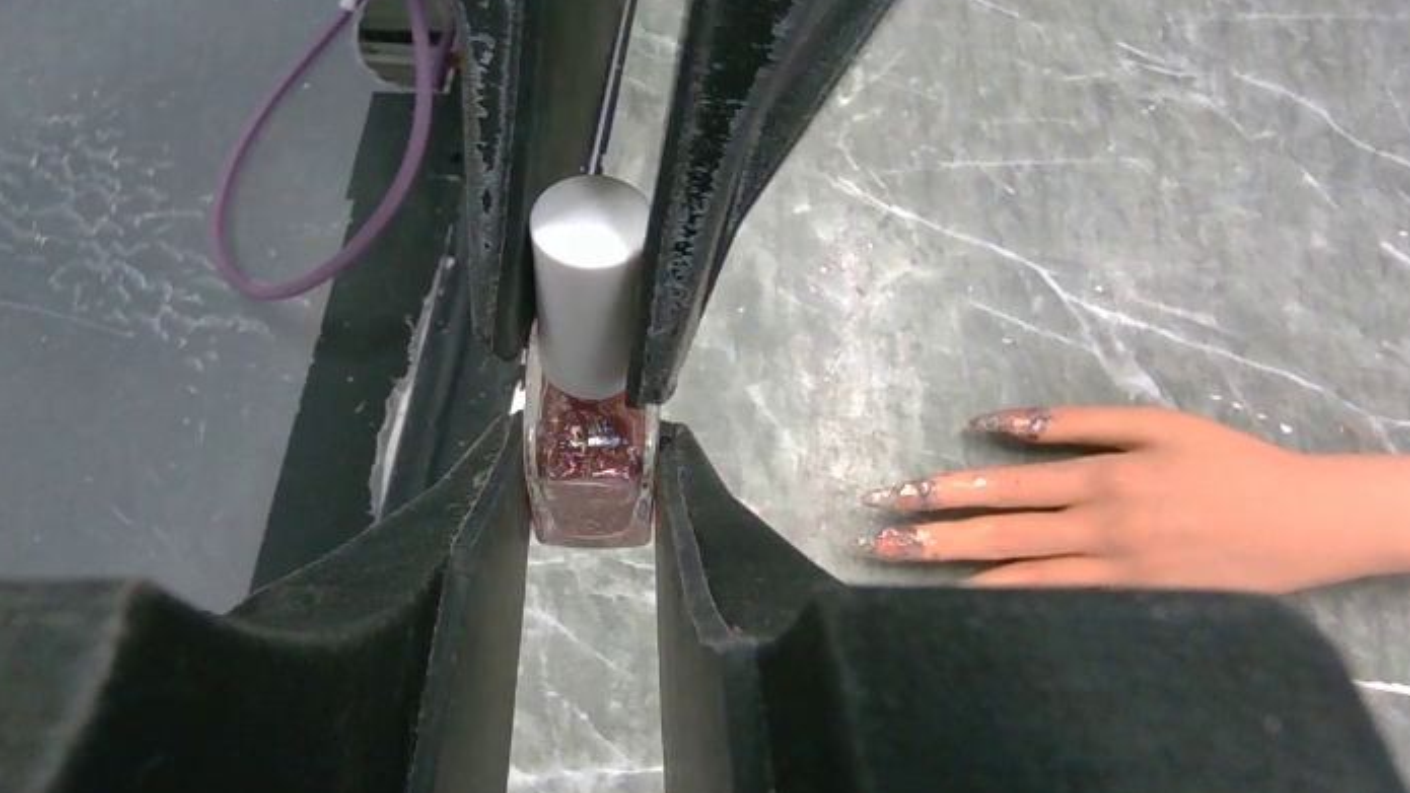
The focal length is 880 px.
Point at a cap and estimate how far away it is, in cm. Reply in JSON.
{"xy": [591, 207], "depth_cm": 10.9}
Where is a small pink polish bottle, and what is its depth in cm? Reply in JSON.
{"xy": [591, 437], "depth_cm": 12.8}
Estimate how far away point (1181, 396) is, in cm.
38.8
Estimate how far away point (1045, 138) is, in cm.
43.3
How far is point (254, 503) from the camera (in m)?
0.42
